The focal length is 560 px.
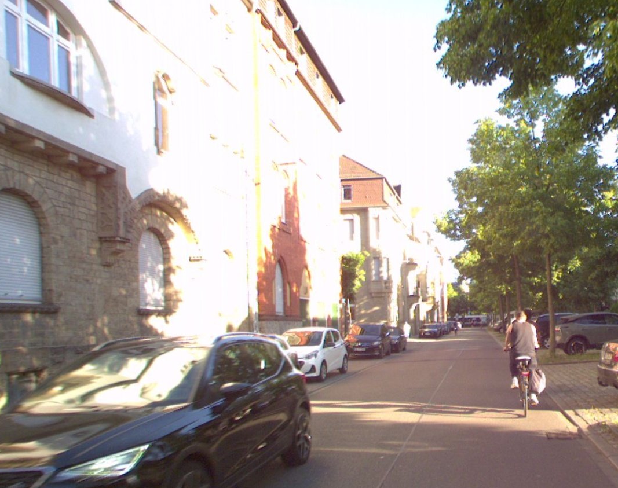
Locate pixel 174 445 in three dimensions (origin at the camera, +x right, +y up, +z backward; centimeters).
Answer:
(-88, -140, -419)

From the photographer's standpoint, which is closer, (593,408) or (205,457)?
(205,457)

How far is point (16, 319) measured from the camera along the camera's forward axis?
1161cm

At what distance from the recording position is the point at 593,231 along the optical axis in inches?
702

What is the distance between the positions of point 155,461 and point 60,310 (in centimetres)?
914

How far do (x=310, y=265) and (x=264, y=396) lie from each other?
2283cm

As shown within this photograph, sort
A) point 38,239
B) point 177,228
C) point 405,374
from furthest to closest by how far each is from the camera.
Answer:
point 177,228 > point 405,374 > point 38,239

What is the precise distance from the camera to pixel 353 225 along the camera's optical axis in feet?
170

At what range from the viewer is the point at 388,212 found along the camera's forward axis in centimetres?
5132

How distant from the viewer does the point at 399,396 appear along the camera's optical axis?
11317mm

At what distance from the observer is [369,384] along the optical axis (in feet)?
46.6

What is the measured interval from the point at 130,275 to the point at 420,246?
5912 centimetres

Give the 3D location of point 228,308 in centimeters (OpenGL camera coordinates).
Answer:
(-240, -215, -1998)

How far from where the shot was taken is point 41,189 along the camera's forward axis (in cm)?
1261

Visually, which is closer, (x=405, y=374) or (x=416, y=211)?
(x=405, y=374)

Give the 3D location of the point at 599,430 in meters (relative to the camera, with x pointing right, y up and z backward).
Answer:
(3.72, -2.35, -6.37)

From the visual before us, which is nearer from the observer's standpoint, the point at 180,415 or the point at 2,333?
the point at 180,415

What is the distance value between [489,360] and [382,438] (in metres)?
12.8

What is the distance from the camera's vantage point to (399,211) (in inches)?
2389

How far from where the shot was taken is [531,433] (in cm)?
674

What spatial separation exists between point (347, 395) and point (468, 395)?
284 cm

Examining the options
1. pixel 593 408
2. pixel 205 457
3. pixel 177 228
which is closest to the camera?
pixel 205 457

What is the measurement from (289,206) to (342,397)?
14201 millimetres
